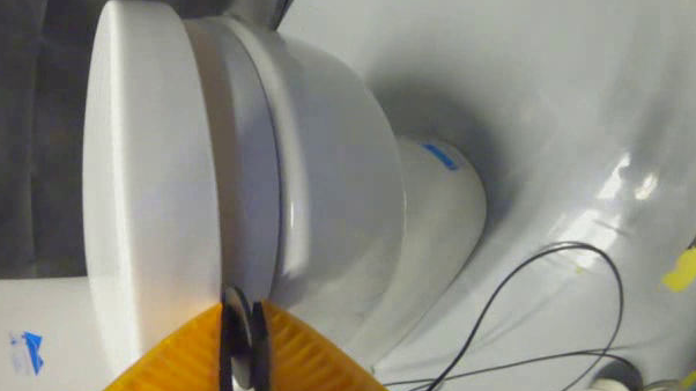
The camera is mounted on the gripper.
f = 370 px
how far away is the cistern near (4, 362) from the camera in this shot 0.279 meters.
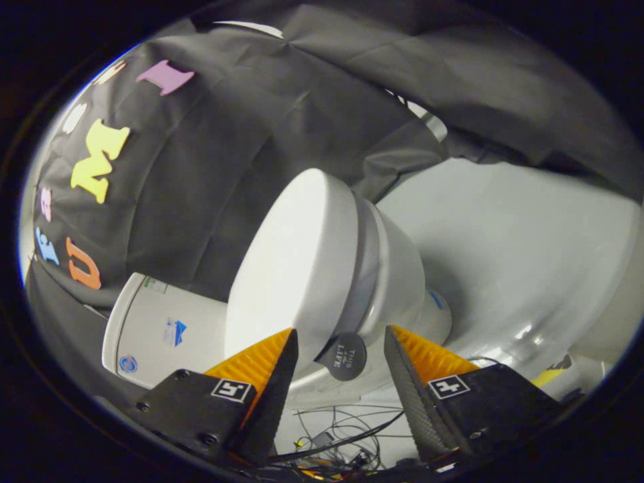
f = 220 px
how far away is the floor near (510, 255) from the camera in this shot 0.371 meters.
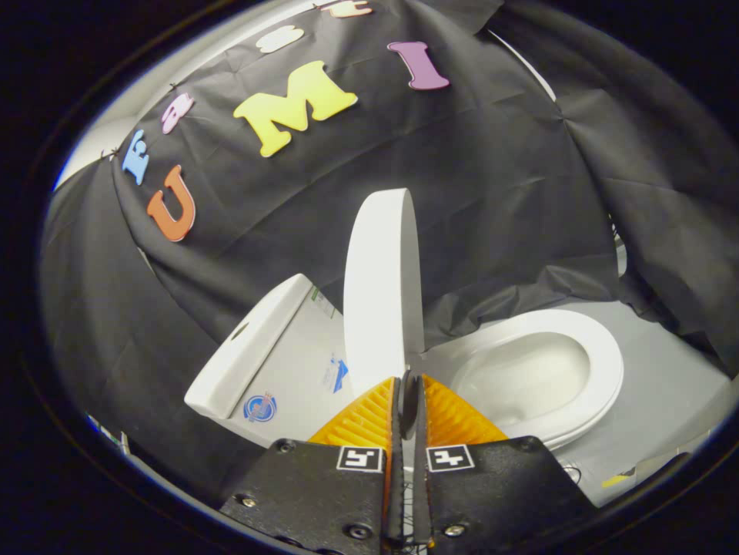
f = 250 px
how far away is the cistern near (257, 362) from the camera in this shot 0.290 meters.
